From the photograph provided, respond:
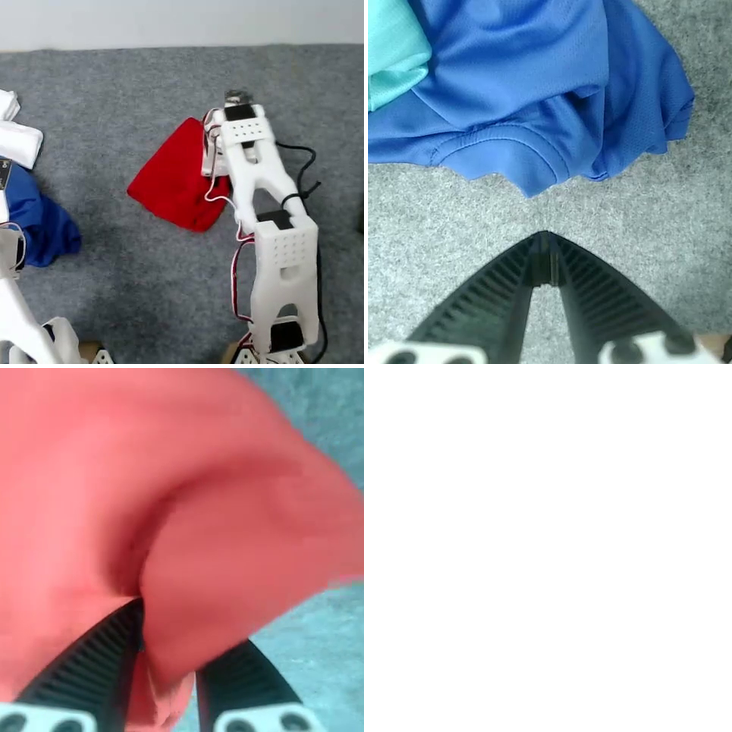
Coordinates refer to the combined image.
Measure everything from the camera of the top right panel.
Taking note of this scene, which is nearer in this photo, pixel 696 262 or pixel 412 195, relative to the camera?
pixel 696 262

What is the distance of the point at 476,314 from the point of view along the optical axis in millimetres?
89

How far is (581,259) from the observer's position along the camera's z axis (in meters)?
0.113

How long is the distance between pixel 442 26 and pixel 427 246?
134 millimetres

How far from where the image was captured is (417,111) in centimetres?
19.2

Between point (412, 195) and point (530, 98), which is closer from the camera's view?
point (530, 98)

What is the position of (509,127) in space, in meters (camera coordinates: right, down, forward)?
(-0.019, -0.026, 0.165)

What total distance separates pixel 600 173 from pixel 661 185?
39 mm

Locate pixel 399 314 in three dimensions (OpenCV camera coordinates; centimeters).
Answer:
(-10.3, 9.1, 24.2)

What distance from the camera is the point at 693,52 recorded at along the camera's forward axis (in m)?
0.178

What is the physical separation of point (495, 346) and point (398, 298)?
0.192 metres

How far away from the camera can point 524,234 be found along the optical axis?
0.700 ft

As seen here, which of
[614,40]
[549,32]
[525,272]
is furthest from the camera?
[614,40]

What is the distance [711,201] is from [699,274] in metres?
0.045

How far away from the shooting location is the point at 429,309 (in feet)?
0.781

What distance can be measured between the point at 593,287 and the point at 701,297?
13.8 cm

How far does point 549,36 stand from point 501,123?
47 millimetres

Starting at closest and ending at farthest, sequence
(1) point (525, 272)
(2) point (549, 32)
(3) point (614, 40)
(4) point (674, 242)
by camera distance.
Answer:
(1) point (525, 272)
(2) point (549, 32)
(3) point (614, 40)
(4) point (674, 242)

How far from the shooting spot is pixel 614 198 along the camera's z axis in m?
0.200

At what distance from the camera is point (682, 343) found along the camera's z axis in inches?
2.82

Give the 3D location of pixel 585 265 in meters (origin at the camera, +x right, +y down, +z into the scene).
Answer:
(0.011, 0.027, 0.109)

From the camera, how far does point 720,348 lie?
20.9cm

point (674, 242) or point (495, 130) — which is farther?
point (674, 242)
